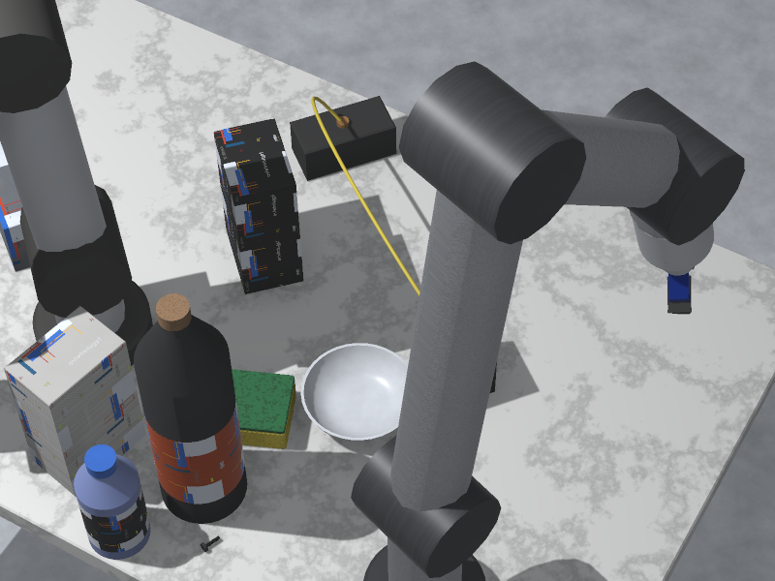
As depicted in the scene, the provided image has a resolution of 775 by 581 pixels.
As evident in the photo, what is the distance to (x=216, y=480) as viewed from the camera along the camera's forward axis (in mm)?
1803

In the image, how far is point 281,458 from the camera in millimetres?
1906

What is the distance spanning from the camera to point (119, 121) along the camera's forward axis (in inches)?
85.92

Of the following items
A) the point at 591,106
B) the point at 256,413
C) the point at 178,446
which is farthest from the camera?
the point at 591,106

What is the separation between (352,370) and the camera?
195.9 centimetres

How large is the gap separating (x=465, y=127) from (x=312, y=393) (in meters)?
0.69

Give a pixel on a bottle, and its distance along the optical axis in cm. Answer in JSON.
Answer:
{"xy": [111, 504], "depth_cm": 175.7}

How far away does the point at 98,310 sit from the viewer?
1.89m

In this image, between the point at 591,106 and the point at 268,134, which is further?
the point at 591,106

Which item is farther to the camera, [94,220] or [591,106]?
[591,106]

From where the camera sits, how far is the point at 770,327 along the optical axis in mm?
1997

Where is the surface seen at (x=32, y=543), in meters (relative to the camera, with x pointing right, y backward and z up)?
(-0.535, -2.792, -0.382)

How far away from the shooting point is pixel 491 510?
163.1 cm

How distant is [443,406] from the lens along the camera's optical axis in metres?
1.49

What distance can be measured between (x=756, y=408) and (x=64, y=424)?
714 mm

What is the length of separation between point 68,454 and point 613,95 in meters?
1.74

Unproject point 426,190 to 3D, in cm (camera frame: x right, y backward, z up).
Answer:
(4.5, -211.6, 11.5)

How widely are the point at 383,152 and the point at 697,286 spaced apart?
0.39 meters
